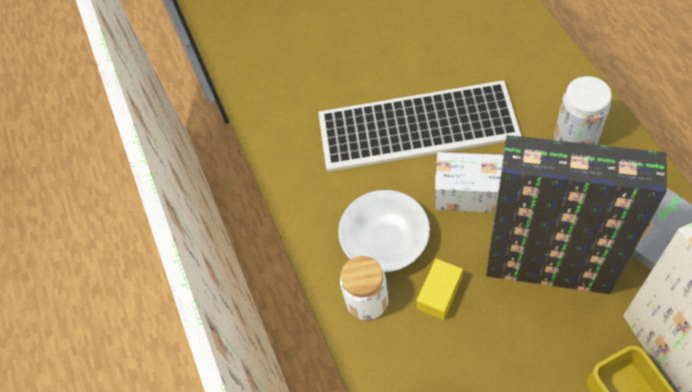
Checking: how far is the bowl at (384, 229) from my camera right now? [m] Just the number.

1.26

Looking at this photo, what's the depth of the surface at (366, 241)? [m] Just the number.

1.25

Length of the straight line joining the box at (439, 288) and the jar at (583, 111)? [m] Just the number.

0.37

